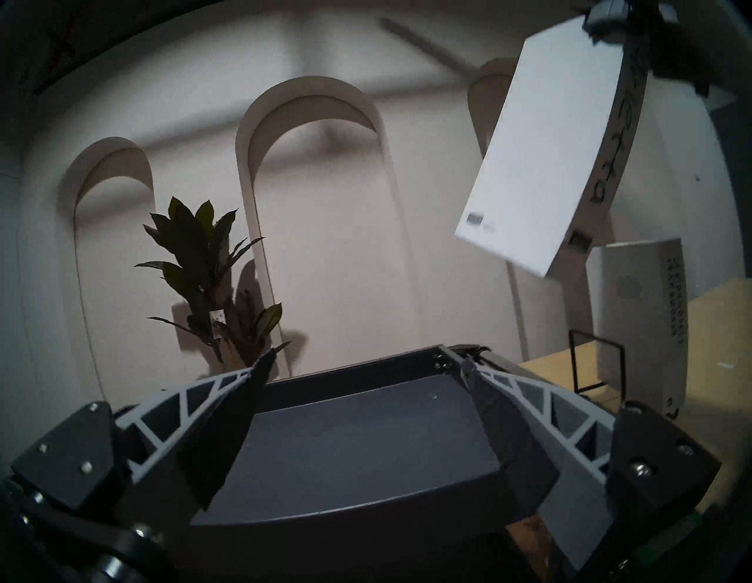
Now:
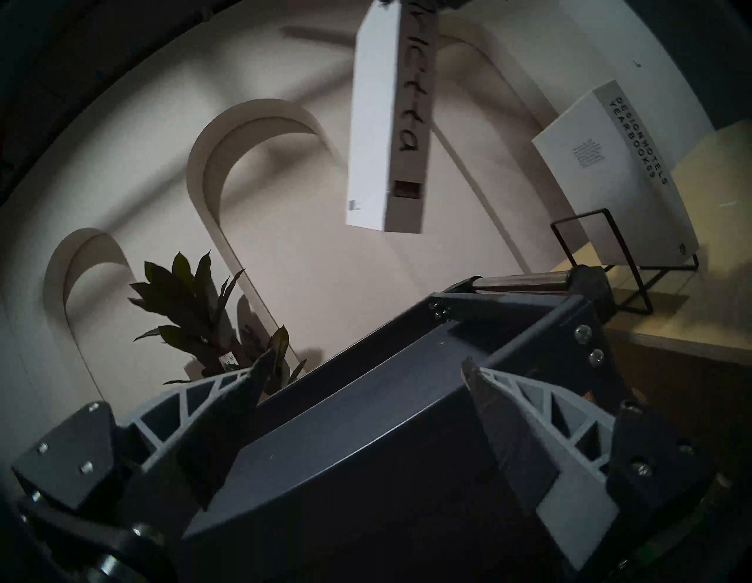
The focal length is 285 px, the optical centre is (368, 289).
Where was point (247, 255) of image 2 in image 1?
[268, 224]
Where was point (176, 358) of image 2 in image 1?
[168, 295]
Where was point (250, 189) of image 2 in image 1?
[294, 161]
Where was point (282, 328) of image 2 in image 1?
[278, 305]
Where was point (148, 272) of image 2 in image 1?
[172, 208]
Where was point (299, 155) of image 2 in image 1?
[351, 146]
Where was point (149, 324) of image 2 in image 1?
[153, 255]
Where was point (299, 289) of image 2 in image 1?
[307, 272]
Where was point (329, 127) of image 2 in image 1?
[391, 131]
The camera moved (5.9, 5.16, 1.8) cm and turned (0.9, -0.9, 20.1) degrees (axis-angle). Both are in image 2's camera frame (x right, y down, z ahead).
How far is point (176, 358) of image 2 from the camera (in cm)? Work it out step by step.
Match in image 1: (168, 295)
Lens distortion: too large to triangulate
Depth by eye ≈ 154.7 cm
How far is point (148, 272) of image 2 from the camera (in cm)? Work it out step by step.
Match in image 1: (172, 208)
Lens distortion: too large to triangulate
Depth by eye ≈ 104.5 cm
